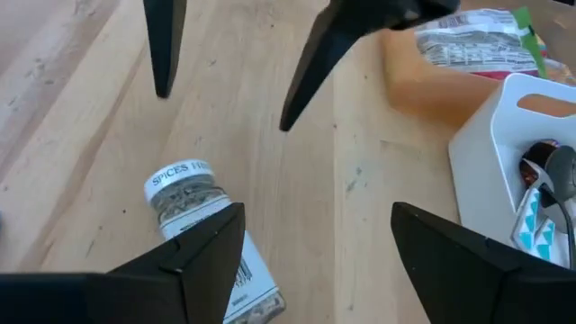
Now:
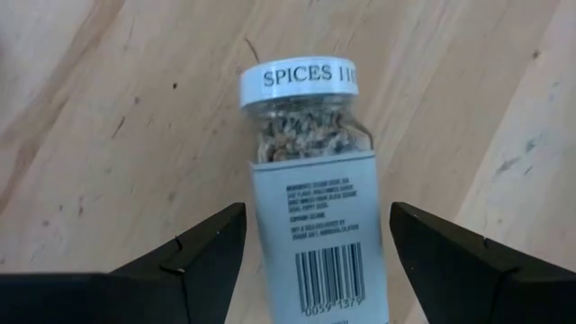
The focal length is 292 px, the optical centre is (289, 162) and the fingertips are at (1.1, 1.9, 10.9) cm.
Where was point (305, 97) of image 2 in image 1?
[176, 182]
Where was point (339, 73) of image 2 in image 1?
[192, 165]
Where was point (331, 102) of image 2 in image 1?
[193, 180]
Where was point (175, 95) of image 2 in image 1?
[125, 217]
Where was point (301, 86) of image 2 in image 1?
[173, 177]
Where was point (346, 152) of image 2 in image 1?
[206, 201]
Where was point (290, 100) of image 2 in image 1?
[168, 186]
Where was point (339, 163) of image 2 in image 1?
[204, 208]
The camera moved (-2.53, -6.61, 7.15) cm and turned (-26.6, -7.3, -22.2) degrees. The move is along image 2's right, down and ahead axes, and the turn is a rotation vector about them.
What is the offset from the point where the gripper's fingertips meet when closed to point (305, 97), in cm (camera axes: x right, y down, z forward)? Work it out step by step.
Match in image 1: (176, 182)
Lens distortion: small
With the camera's turn undone = (176, 182) rotated by (26.6, 7.3, 22.2) degrees = (235, 3)
Disparity in y = 3 - 97 = -94 px
Pixels from centre = 3 - 162 = -159 px
Depth = (focal length * move down - pixels from centre * move ahead) / disparity = (292 * (-6.61) - (-159) * 7.15) / (-94) = (-1930.12 - (-1136.85)) / (-94) = -793.27 / (-94) = 8.4 cm
Right of the camera = (x - centre x) * depth / focal length = (305 - 289) * 8.4 / 292 = 0.5 cm
Down from the camera = (y - centre y) * depth / focal length = (97 - 162) * 8.4 / 292 = -1.9 cm
Offset = (right, down, depth) - fingertips = (0.5, -1.9, 8.4) - (1.1, 1.9, 10.9) = (-0.6, -3.8, -2.5) cm
Would the fingertips close on that exact spot? no
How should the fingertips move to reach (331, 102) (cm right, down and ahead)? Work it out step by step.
Match in image 1: (193, 180)
Lens distortion: small
With the camera's turn undone = (193, 180) rotated by (26.6, 7.3, 22.2) degrees = (252, 8)
Disparity in y = 8 - 102 = -94 px
Pixels from centre = 8 - 162 = -154 px
Depth = (focal length * move down - pixels from centre * move ahead) / disparity = (292 * (-6.61) - (-154) * 7.15) / (-94) = (-1930.12 - (-1101.1)) / (-94) = -829.02 / (-94) = 8.8 cm
Right of the camera = (x - centre x) * depth / focal length = (331 - 289) * 8.8 / 292 = 1.3 cm
Down from the camera = (y - centre y) * depth / focal length = (102 - 162) * 8.8 / 292 = -1.8 cm
Offset = (right, down, depth) - fingertips = (1.3, -1.8, 8.8) - (1.1, 1.9, 10.9) = (0.2, -3.7, -2.1) cm
Would the fingertips close on that exact spot? no
